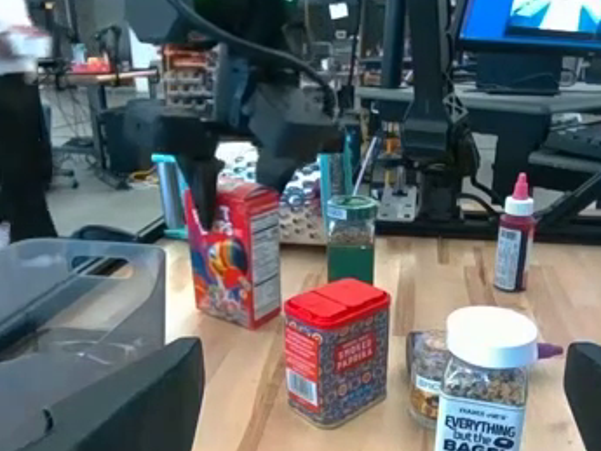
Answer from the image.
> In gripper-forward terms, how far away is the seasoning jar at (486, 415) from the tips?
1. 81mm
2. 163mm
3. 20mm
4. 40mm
2
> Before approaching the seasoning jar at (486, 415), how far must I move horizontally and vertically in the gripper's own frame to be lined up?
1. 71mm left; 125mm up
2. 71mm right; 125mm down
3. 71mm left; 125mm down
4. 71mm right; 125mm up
2
